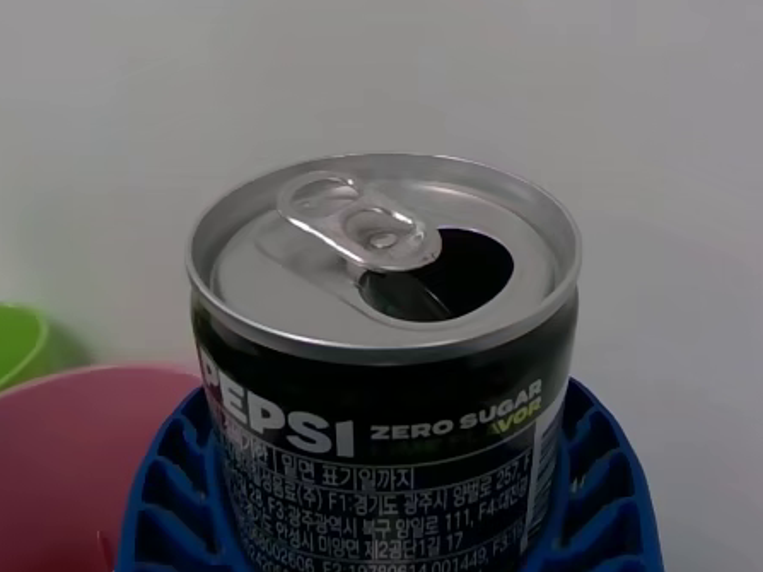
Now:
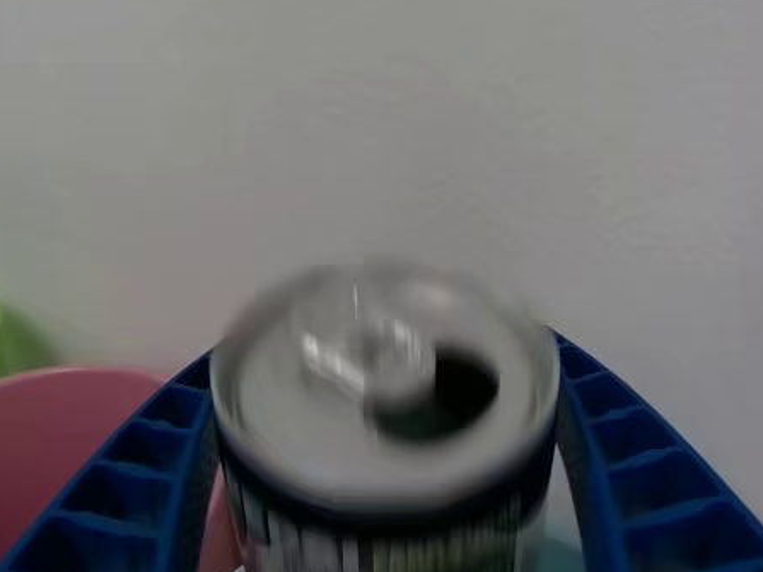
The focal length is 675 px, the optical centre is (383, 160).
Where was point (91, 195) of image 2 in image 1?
[124, 216]
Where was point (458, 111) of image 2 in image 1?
[423, 135]
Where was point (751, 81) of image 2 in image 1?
[643, 104]
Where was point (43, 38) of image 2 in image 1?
[83, 83]
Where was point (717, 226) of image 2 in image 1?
[627, 221]
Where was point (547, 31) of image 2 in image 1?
[488, 69]
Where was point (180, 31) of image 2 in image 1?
[198, 75]
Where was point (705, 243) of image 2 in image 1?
[619, 235]
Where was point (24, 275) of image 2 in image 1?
[64, 291]
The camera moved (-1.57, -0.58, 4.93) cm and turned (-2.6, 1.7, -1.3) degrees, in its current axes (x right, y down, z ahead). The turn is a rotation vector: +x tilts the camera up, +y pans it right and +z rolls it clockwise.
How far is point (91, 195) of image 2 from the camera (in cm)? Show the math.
Same point in image 1: (124, 216)
Lens distortion: small
Corrected for the turn = (124, 216) rotated by (2.6, -1.7, 1.3) degrees = (101, 180)
Parallax in y = 180 - 195 = -15 px
Pixels from centre = 180 - 160 = 20 px
Depth = (focal length × move down - pixels from centre × move ahead) / parallax = (675 × (-0.58) - 20 × 4.93) / (-15) = (-391.5 - 98.6) / (-15) = -490.1 / (-15) = 32.7 cm
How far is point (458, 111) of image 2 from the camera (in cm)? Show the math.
Same point in image 1: (423, 135)
Lens distortion: small
Corrected for the turn = (423, 135) rotated by (2.6, -1.7, 1.3) degrees = (404, 105)
Parallax in x = 404 - 458 = -54 px
Pixels from centre = 404 - 383 = 21 px
Depth = (focal length × move right - pixels from centre × move ahead) / parallax = (675 × (-1.57) - 21 × 4.93) / (-54) = (-1059.75 - 103.53) / (-54) = -1163.28 / (-54) = 21.5 cm
